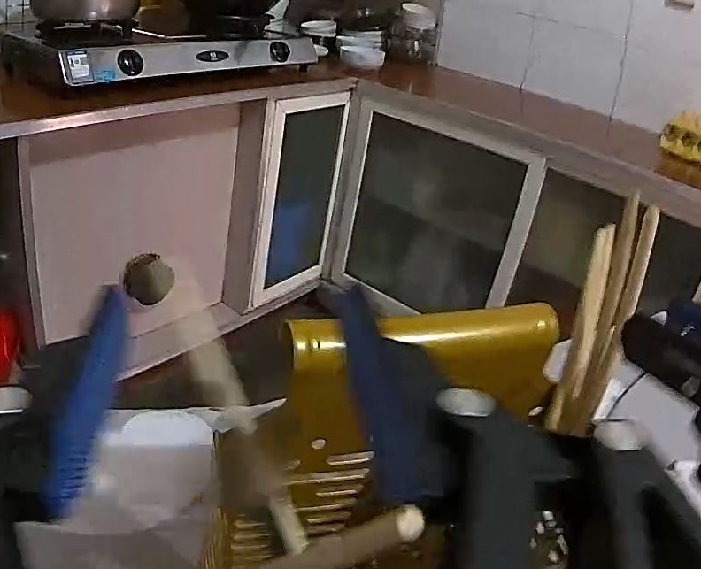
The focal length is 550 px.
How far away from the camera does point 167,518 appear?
26.2 centimetres

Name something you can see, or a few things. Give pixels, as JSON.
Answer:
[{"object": "blurred spoon", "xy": [231, 424]}, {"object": "yellow holder", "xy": [417, 334]}]

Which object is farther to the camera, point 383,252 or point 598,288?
point 383,252

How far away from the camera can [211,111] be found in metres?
1.109

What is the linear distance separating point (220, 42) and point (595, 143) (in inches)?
35.55

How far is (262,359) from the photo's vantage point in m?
1.459

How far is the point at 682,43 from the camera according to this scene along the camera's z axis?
1.324 m

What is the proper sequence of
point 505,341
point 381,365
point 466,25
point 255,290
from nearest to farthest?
point 381,365 → point 505,341 → point 255,290 → point 466,25

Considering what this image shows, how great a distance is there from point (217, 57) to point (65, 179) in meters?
0.429

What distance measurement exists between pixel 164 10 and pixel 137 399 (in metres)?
1.053

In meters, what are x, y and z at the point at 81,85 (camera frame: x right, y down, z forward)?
(-0.465, -0.340, 0.825)

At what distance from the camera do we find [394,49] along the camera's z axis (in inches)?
68.89

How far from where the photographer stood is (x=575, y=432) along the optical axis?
0.210 metres

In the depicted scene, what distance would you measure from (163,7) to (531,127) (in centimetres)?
104.9

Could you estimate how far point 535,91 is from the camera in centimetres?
166.8

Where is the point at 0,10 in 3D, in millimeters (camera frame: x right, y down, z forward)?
(-845, -650, 1010)

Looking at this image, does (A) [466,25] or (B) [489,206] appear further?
(A) [466,25]

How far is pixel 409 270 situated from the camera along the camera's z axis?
1.558 meters
